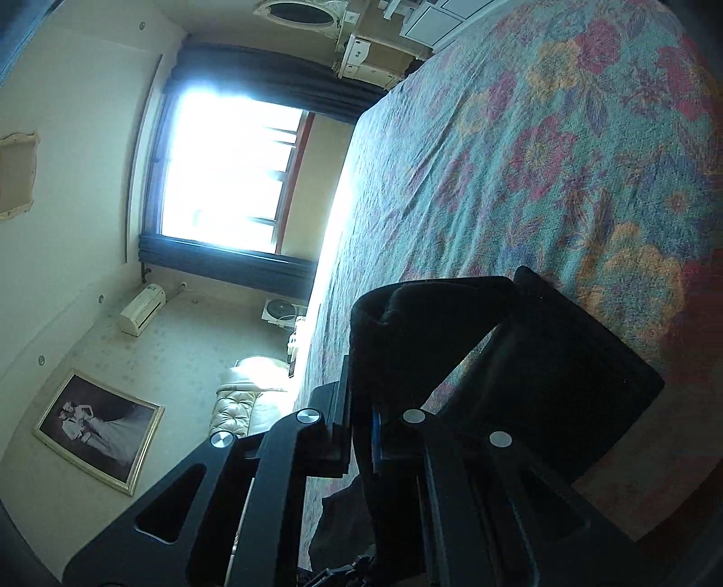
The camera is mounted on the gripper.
front-most of point column 239, row 338, point column 574, row 142: point column 574, row 142
closest to lens, the pants near column 407, row 339 or point column 230, row 306: pants near column 407, row 339
bedspread position in the image: column 542, row 158
range to point column 146, row 357 (meters): 2.0
